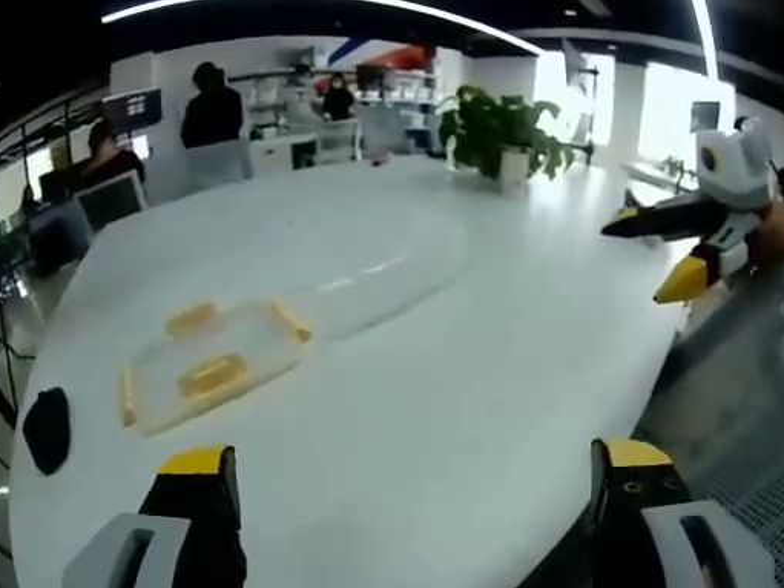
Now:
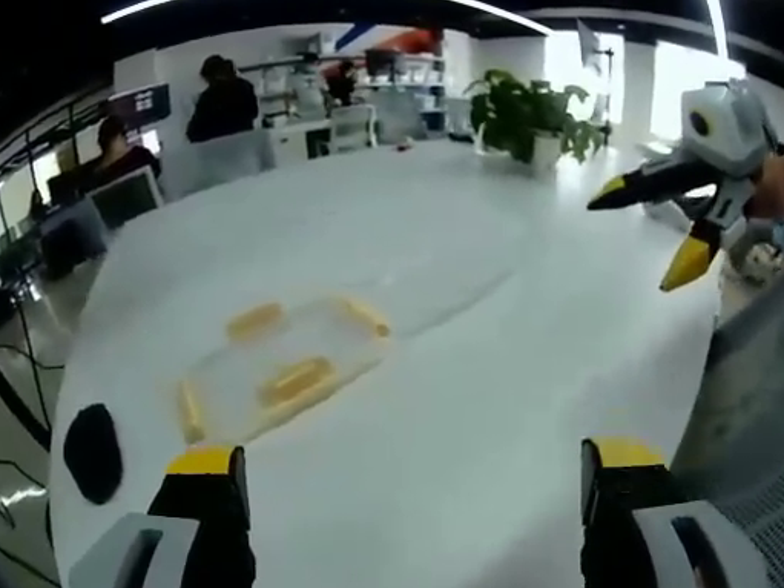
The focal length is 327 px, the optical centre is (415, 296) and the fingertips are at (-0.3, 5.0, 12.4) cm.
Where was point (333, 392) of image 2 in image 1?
[252, 388]
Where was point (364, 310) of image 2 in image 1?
[288, 315]
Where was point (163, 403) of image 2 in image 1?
[109, 389]
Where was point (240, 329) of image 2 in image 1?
[178, 326]
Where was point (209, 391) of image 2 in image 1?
[143, 379]
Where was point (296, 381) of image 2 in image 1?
[212, 376]
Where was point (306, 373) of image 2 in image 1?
[220, 369]
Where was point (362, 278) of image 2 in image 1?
[301, 285]
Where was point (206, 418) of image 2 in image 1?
[138, 403]
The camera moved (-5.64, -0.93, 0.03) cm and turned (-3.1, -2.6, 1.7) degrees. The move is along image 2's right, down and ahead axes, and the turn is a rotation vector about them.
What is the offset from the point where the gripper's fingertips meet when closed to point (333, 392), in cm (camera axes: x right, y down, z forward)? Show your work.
Same point in image 1: (252, 388)
Lens distortion: too large to triangulate
Estimated depth ≈ 24.2 cm
Right of the camera ≈ -6.4 cm
Down from the camera ≈ 7.5 cm
From the fingertips = (right, down, depth) - fingertips = (-6.4, 7.5, 24.2) - (-0.3, 5.0, 12.4) = (-6.1, 2.5, 11.8) cm
Between the fingers? no
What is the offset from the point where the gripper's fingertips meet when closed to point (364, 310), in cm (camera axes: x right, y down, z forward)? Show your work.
Same point in image 1: (288, 315)
Lens distortion: too large to triangulate
Estimated depth ≈ 30.4 cm
Right of the camera = (x - centre x) * depth / focal length = (364 - 415) * 30.4 / 327 = -4.7 cm
Down from the camera = (y - centre y) * depth / focal length = (310 - 296) * 30.4 / 327 = 1.3 cm
From the fingertips = (right, down, depth) - fingertips = (-4.7, 1.3, 30.4) - (-0.3, 5.0, 12.4) = (-4.4, -3.7, 18.0) cm
Between the fingers? no
